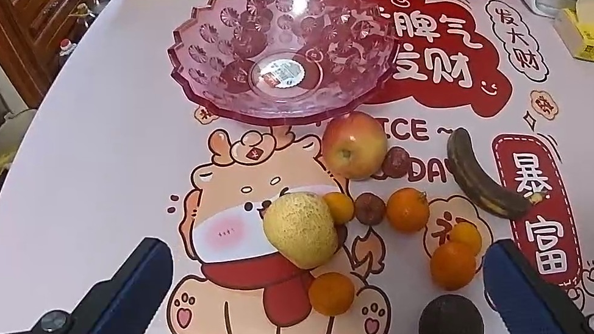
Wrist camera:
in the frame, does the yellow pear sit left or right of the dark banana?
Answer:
Left.
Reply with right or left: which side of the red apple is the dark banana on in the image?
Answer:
Right.
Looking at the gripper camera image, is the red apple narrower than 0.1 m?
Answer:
Yes.
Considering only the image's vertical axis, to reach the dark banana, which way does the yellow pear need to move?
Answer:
Up.
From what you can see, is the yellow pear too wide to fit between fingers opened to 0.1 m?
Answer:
No.
